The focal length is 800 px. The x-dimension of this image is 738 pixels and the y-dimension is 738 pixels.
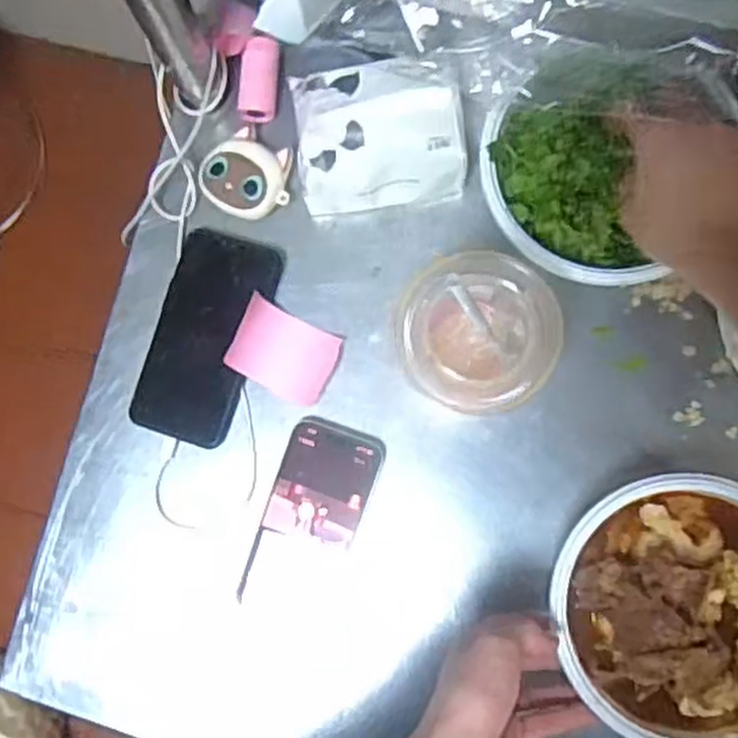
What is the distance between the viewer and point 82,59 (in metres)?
1.64

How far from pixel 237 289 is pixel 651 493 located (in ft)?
1.06

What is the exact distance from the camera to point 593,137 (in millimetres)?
548

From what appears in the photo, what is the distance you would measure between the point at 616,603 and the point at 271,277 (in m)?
0.33

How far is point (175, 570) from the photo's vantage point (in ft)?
1.96

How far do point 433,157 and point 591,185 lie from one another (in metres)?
0.11

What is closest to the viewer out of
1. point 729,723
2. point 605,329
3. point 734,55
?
point 734,55

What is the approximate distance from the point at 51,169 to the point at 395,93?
4.072 feet

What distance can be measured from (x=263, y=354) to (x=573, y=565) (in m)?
0.26

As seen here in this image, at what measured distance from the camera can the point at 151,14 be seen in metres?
0.50

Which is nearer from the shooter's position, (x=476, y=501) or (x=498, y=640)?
(x=498, y=640)

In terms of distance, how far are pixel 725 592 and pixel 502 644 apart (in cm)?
16.4

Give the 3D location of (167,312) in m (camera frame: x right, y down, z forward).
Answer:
(-0.156, -0.044, 0.612)

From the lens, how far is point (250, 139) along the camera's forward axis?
2.033 ft

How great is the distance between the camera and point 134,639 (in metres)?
0.59

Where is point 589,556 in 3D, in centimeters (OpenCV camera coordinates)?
(14.4, 12.3, 53.5)

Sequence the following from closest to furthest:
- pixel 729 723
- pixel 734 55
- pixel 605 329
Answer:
pixel 734 55 → pixel 729 723 → pixel 605 329

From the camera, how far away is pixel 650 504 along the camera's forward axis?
532 millimetres

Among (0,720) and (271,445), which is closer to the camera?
(271,445)

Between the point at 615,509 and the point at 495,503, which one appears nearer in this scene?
the point at 615,509

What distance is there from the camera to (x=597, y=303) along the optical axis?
0.59m

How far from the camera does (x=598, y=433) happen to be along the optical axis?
589 mm

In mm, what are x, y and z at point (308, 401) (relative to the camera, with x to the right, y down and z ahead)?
(-45, 24, 596)
